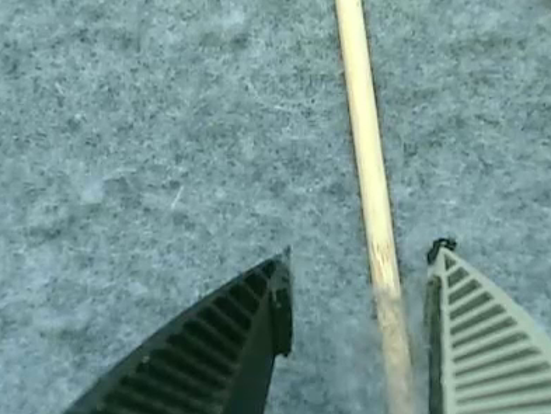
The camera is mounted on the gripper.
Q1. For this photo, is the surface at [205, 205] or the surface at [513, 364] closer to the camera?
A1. the surface at [513, 364]

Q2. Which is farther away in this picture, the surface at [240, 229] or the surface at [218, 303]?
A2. the surface at [240, 229]

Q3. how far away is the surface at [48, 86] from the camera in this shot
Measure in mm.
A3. approximately 152 mm

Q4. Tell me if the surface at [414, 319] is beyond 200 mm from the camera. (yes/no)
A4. no

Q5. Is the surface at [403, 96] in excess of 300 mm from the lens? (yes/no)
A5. no

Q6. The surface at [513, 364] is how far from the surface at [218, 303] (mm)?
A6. approximately 49 mm

